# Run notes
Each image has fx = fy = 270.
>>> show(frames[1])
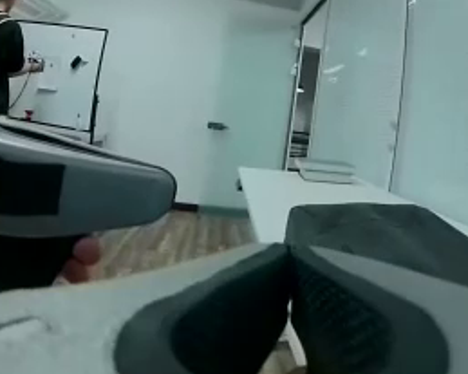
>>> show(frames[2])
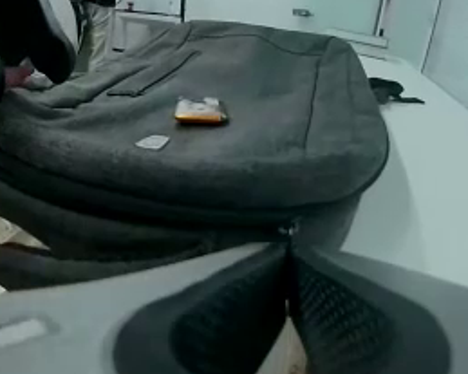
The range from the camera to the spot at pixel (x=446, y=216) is 0.19 metres.
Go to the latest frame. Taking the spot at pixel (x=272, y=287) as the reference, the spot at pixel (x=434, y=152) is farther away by 0.16 metres.
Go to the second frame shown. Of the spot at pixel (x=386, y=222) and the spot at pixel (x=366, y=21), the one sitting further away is the spot at pixel (x=366, y=21).
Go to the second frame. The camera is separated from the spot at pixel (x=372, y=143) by 0.16 metres.
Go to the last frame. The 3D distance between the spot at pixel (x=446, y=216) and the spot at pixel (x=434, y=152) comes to 0.12 metres.
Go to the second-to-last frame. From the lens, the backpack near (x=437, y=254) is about 0.39 metres away.
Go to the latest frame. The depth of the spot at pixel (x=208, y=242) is 0.11 metres.
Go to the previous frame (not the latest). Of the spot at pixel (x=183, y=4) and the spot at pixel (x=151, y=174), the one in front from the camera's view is the spot at pixel (x=151, y=174).
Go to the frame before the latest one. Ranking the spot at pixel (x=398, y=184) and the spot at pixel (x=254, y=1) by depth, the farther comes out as the spot at pixel (x=254, y=1).
